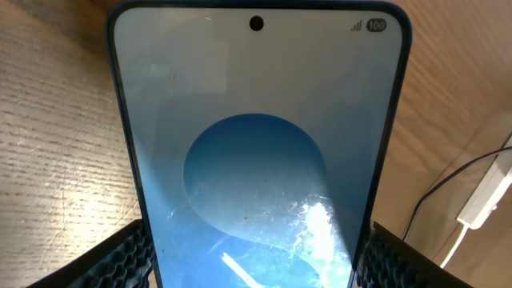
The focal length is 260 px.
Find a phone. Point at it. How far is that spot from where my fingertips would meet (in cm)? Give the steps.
Where the fingertips would meet: pixel (255, 236), depth ≈ 9.5 cm
Phone: pixel (258, 82), depth ≈ 6.9 cm
Ahead = object depth - fingertip depth = 6.9 - 9.5 = -2.6 cm
Right of the fingertips ≈ 0.1 cm
Down from the fingertips ≈ -5.0 cm
Straight-line distance = sqrt(ahead^2 + right^2 + down^2) = sqrt((-2.6)^2 + 0.1^2 + (-5.0)^2) = 5.6 cm
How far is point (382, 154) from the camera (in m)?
0.075
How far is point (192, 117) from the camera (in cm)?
7.3
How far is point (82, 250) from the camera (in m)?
0.151
